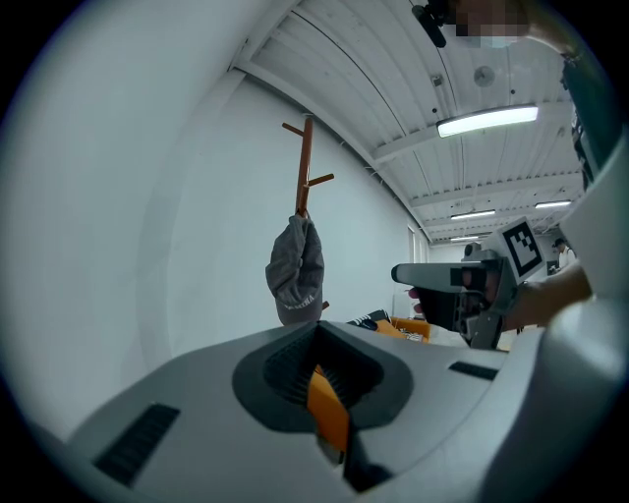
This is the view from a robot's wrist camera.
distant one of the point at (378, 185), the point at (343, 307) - the point at (378, 185)
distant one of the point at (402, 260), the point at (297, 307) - the point at (402, 260)
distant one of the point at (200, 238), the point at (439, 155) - the point at (439, 155)
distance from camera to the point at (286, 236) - 0.3 metres
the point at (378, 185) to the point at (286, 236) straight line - 2.4 metres
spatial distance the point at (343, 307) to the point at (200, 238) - 1.3 metres
